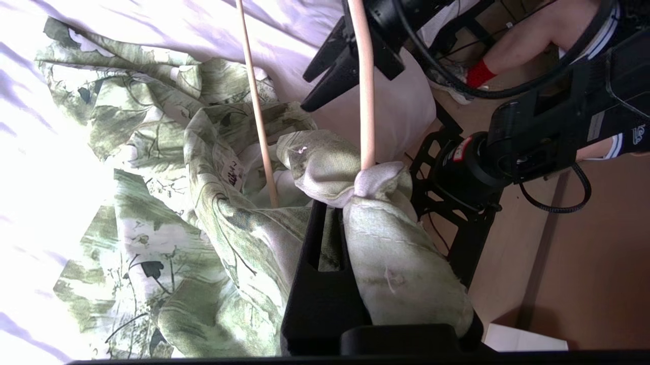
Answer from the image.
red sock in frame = yes
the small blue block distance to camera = no small blue block in this image
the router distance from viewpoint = not visible
